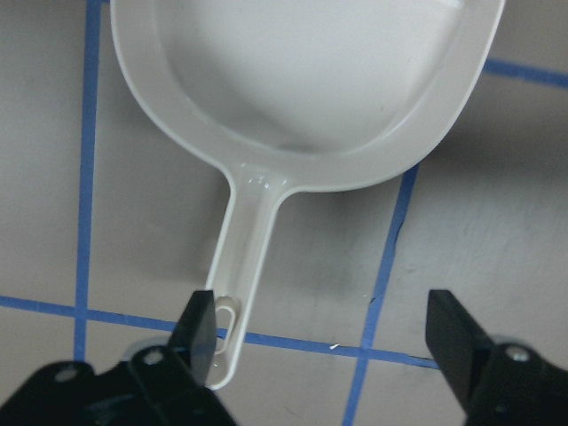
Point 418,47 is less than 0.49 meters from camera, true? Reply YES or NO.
YES
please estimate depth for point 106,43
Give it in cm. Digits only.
28.8
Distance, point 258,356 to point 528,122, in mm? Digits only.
273
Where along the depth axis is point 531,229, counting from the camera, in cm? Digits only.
31.6
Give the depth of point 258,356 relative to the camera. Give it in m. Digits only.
0.333
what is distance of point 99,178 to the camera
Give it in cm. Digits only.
30.6
